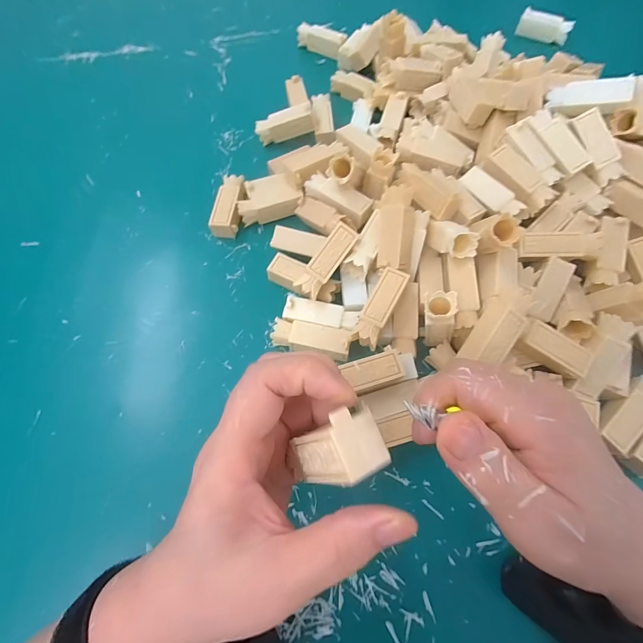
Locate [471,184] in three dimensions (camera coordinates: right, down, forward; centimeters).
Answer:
(13.0, -11.9, 30.0)

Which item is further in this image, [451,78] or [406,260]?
[451,78]

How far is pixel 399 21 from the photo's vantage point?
329 millimetres

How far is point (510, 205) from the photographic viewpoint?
27.9 cm

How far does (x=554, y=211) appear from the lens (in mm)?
289

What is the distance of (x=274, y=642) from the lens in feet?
0.587

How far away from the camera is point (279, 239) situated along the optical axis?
30.1cm

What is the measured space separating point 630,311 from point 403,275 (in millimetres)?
160

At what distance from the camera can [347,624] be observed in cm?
21.1

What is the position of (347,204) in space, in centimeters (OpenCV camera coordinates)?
(2.2, -10.0, 29.4)

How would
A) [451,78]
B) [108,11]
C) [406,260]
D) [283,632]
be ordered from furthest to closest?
[108,11] → [451,78] → [406,260] → [283,632]

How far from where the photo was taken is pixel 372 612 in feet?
0.700

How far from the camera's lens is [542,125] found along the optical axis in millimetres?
287

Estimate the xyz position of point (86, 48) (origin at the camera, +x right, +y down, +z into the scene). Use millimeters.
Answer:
(-308, -358, 451)

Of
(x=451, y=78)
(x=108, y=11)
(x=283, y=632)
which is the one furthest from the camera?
(x=108, y=11)

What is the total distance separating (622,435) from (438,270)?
0.557 feet

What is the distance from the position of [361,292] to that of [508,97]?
8.30 inches

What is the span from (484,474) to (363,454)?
0.043 metres

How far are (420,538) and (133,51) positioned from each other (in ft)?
2.038

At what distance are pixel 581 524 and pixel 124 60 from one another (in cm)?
61.8

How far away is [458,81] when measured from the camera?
1.091 ft

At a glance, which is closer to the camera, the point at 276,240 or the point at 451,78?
the point at 276,240
